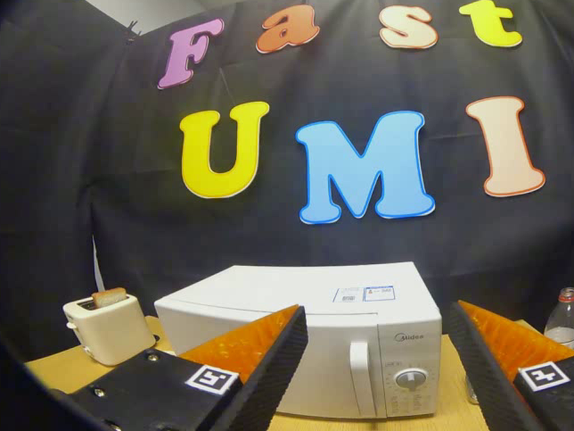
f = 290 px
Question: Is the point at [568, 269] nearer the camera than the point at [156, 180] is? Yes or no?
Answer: yes

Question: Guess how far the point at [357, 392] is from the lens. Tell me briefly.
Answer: About 29.5 cm.

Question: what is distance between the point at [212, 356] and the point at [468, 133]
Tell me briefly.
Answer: Around 75.3 cm.

